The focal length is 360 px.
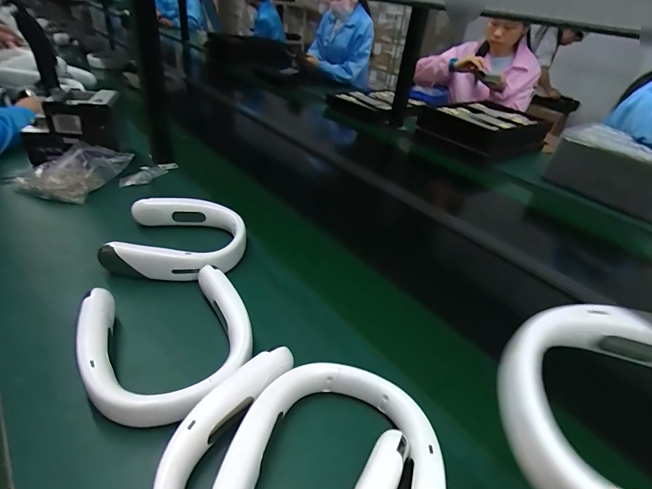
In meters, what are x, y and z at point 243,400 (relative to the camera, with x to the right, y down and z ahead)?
(-0.085, 0.161, 0.374)

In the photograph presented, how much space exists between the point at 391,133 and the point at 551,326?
1.30 metres

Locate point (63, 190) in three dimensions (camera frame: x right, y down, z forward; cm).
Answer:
(-50.4, -10.3, 69.7)

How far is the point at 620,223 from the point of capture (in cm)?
107.2

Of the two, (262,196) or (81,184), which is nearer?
(81,184)

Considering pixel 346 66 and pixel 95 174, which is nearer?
pixel 95 174

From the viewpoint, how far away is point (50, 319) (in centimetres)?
48.4

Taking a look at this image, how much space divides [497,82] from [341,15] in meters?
1.01

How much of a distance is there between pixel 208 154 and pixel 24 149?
0.46 metres

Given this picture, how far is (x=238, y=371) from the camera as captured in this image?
39.2 centimetres

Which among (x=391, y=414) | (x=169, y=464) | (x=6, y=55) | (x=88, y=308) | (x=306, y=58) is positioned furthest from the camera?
(x=306, y=58)

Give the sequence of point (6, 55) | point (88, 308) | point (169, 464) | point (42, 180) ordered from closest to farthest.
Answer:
1. point (169, 464)
2. point (88, 308)
3. point (42, 180)
4. point (6, 55)

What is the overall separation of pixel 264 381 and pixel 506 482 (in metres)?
0.26

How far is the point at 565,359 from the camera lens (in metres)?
2.00

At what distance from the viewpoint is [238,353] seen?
1.352 ft

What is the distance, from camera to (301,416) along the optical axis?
1.348ft

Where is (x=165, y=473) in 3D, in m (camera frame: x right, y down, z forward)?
(-0.137, 0.195, 0.310)

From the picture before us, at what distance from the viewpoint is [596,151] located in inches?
40.76

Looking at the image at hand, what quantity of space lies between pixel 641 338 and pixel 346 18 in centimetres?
223.4

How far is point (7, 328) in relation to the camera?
47.8 cm

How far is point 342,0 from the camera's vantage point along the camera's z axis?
197.6cm

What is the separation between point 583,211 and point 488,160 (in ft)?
1.20

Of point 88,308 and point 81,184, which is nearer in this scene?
point 88,308
